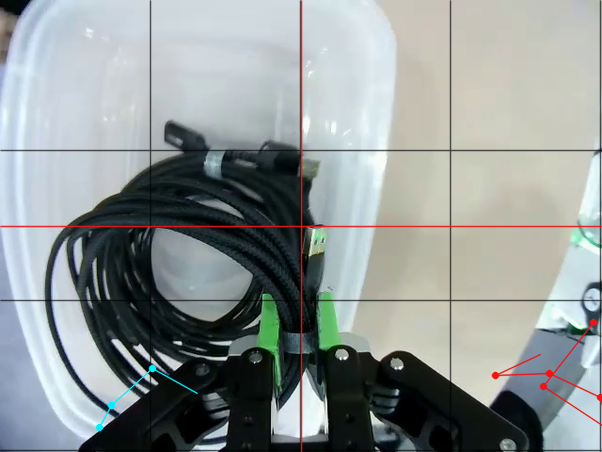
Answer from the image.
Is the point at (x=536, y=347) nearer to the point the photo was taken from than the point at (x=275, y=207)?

no

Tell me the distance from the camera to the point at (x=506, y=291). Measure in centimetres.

34.4 cm

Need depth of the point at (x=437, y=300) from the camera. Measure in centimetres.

33.4 cm

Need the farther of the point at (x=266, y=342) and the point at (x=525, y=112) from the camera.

the point at (x=525, y=112)

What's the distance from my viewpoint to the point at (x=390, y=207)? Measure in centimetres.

29.4 cm

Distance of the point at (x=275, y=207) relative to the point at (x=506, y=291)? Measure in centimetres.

30.4 cm

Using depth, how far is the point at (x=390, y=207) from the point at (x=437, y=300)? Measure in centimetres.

12.0 cm

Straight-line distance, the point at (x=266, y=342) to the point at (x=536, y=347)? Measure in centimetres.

207.0 cm

